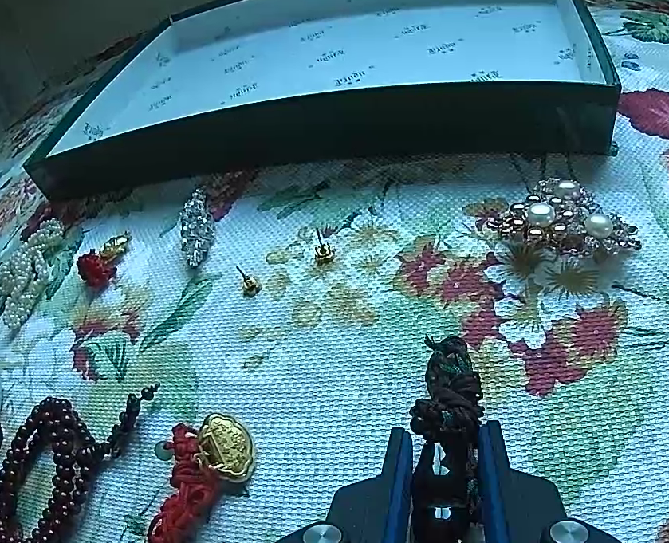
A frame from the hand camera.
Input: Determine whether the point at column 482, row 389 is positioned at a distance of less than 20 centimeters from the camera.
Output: Yes
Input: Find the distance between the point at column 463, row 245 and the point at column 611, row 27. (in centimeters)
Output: About 23.0 centimeters, straight-line.
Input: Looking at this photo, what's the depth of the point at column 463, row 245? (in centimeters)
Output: I'd estimate 17.0 centimeters.
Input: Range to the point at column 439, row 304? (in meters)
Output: Close to 0.157 meters.
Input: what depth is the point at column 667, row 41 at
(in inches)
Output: About 9.6 inches from the camera.
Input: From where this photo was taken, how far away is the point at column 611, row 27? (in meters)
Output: The point at column 611, row 27 sits about 0.265 meters away.
